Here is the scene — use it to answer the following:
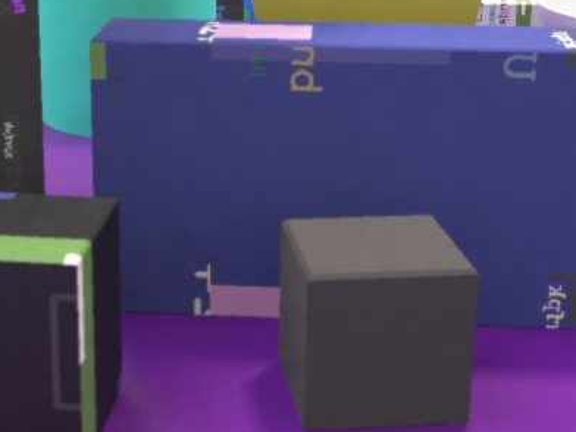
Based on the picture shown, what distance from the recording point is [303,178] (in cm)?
39.1

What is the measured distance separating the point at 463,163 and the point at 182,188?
0.086m

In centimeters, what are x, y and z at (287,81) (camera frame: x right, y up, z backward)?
(0.0, 4.0, -38.2)

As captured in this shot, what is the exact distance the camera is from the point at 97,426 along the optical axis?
1.074ft

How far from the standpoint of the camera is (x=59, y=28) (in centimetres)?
59.4

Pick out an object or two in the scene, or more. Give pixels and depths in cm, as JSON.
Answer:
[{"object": "block", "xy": [376, 322], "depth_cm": 33.0}]

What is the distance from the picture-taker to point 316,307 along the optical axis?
326mm

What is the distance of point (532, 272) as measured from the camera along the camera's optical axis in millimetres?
399

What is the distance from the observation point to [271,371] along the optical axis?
1.221ft

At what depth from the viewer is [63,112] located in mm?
607

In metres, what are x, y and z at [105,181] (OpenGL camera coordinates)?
(-0.056, 0.011, -0.394)

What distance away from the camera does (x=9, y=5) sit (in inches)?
14.37
